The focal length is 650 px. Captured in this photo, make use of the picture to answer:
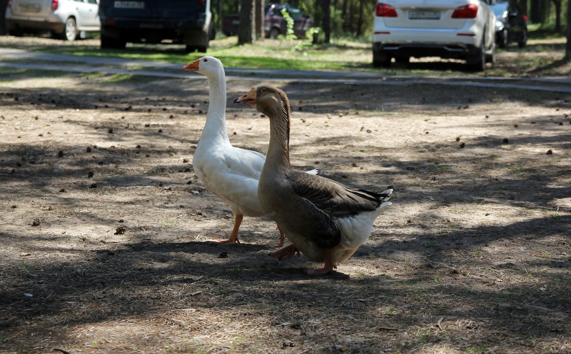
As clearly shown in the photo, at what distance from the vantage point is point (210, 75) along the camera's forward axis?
5.93 meters

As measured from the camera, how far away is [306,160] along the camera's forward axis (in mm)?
8273

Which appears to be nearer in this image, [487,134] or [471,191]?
[471,191]

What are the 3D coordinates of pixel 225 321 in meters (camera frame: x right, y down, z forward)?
(-0.34, 0.82, 3.69)

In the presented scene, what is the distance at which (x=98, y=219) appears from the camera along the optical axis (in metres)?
5.78

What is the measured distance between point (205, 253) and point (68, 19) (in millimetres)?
23082

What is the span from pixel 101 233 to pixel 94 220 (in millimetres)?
383

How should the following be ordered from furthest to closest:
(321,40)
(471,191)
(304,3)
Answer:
(304,3)
(321,40)
(471,191)

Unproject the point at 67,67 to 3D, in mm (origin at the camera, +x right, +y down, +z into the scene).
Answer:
(-5153, -2591, 15352)

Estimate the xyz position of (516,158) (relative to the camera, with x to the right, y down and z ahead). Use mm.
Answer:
(3027, -240, 8516)

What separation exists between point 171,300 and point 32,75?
1190 centimetres

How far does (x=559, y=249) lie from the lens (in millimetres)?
5207

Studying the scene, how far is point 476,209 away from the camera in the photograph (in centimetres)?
641

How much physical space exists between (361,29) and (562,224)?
35.0 metres

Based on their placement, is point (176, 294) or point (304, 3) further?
point (304, 3)

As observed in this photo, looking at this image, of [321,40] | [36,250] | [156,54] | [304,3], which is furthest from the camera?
[304,3]

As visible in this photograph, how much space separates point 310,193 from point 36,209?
9.18 ft

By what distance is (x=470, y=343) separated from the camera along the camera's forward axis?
3.48 metres

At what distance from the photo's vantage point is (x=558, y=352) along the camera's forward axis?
338cm

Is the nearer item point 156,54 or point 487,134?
point 487,134

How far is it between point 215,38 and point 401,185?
25.2m

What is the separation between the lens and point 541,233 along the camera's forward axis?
221 inches

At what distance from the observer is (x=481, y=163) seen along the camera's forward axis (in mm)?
8266
